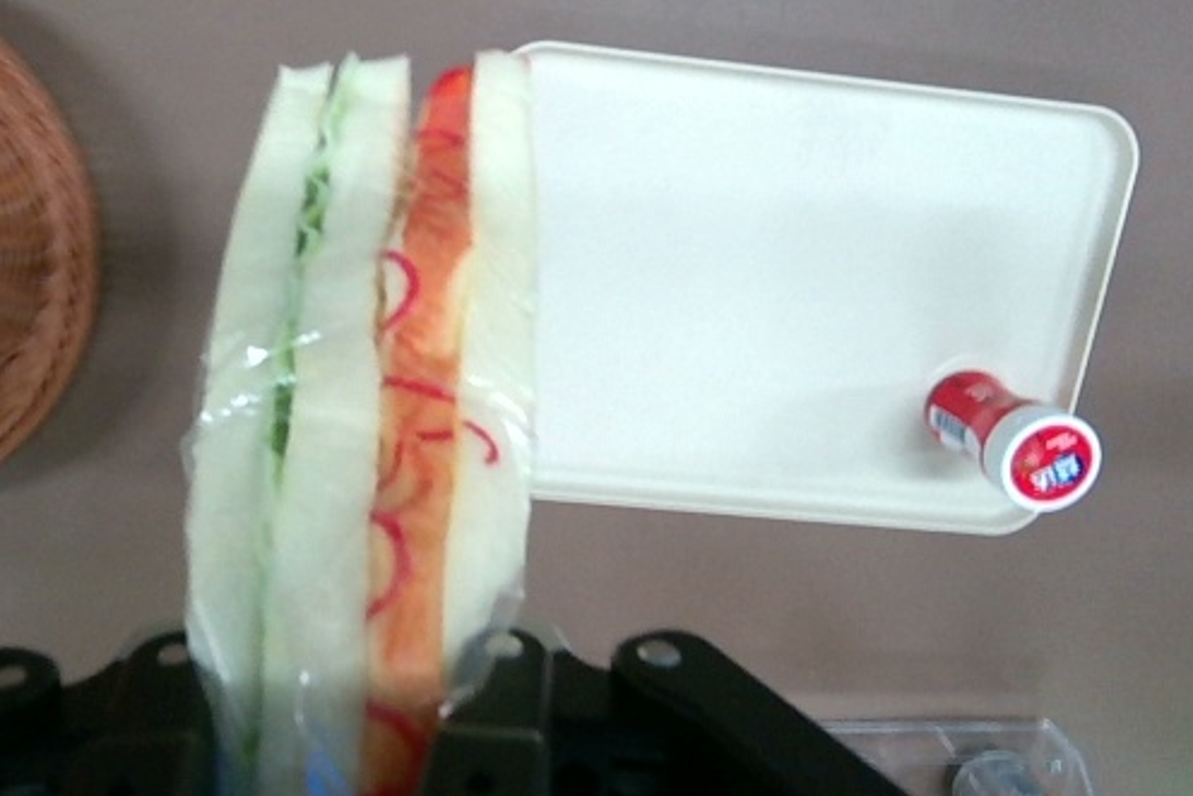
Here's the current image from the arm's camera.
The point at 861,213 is 0.0 inches above the table.
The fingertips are 14.9 inches off the table.
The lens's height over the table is 20.8 inches.
